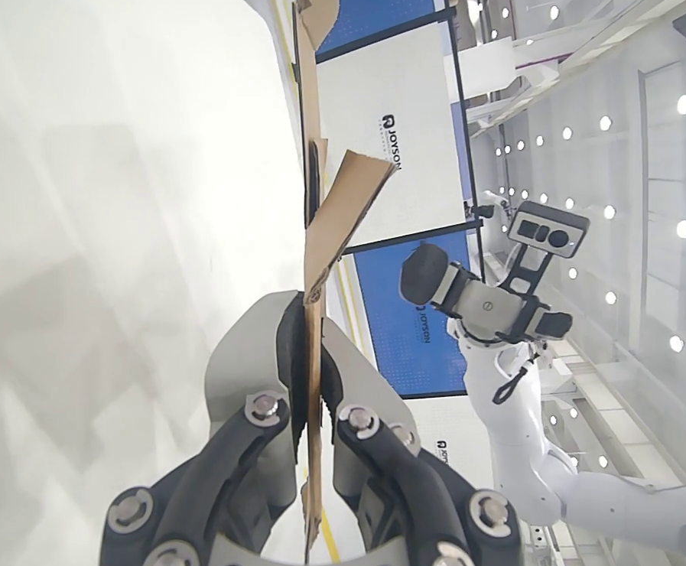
Q: More than 100 millimetres between the camera and the spot at pixel (121,282)?
A. Yes
B. No
A: A
Q: From the camera's viewpoint, is the spot at pixel (518,346) closer in than the spot at pixel (421,228)?
A. No
B. Yes
A: B
Q: Depth estimate for the spot at pixel (14,398), please.
A. 143 millimetres
B. 272 millimetres
C. 75 millimetres
D. 40 millimetres
A: A
Q: Which is the more faraway one, the spot at pixel (147,233) or the spot at pixel (592,128)?
A. the spot at pixel (592,128)
B. the spot at pixel (147,233)
A: A
Q: What depth would a depth sensor at the camera report for the spot at pixel (166,258)?
A. 265 millimetres
B. 66 millimetres
C. 33 millimetres
D. 132 millimetres
A: A
Q: how far is the spot at pixel (518,346) from the spot at pixel (14,398) in real life
A. 2091 millimetres
B. 450 millimetres
C. 970 millimetres
A: B
